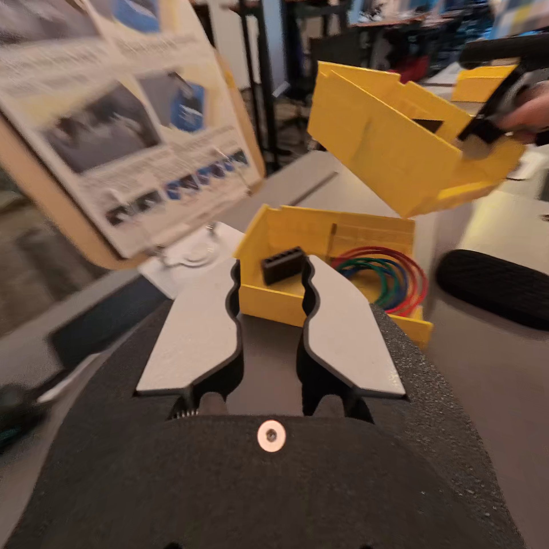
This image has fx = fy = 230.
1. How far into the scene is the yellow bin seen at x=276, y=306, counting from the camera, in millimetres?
roughly 355 mm
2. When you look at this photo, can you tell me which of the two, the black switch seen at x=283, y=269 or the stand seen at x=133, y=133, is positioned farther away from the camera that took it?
the black switch
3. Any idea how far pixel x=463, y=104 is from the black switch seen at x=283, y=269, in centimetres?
roughly 147 cm
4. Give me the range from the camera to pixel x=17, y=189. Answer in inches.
roughly 96 in
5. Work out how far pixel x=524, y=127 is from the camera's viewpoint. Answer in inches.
roughly 13 in
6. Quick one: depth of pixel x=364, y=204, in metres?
roughly 0.62 m
